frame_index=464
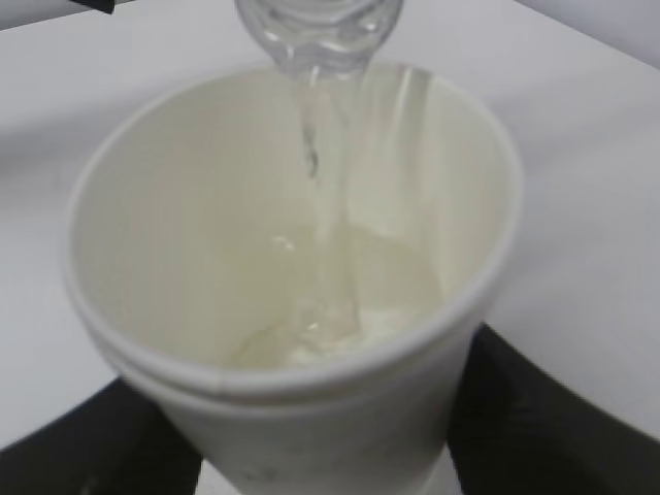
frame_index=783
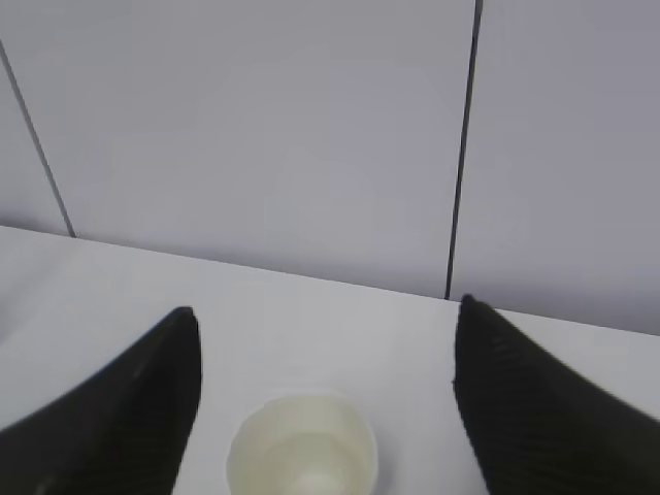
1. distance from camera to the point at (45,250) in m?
Looks like 0.533 m.
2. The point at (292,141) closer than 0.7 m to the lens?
Yes.
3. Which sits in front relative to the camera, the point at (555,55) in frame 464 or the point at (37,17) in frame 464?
That's the point at (555,55) in frame 464.
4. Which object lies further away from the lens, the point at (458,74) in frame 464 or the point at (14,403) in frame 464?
It would be the point at (458,74) in frame 464.
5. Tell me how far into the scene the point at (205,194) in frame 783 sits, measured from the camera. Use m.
I'd say 0.477 m.
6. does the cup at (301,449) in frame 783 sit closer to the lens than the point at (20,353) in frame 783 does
Yes.
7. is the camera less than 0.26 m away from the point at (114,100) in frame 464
No.
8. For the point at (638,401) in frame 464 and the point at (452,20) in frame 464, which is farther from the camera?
The point at (452,20) in frame 464, by depth.
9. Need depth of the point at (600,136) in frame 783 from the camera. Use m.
Around 0.352 m.
